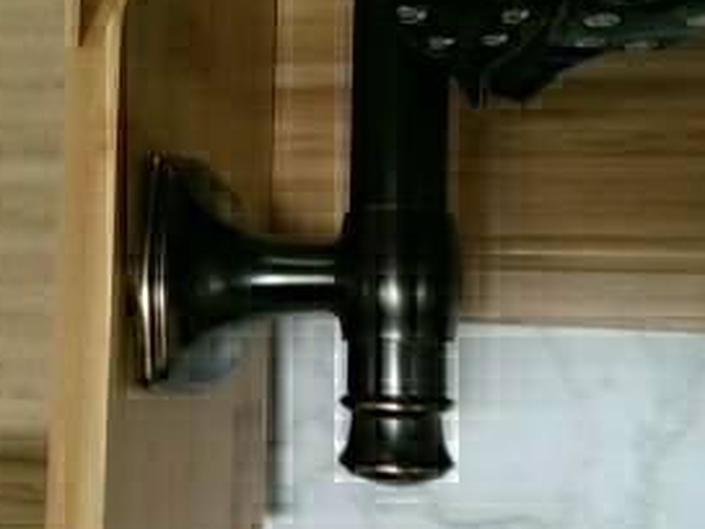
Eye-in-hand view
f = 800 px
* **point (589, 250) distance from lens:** 22.5 centimeters
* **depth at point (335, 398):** 25.3 centimeters
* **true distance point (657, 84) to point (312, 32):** 9.9 centimeters
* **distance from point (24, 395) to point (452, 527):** 14.1 centimeters
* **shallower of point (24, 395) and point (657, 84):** point (657, 84)
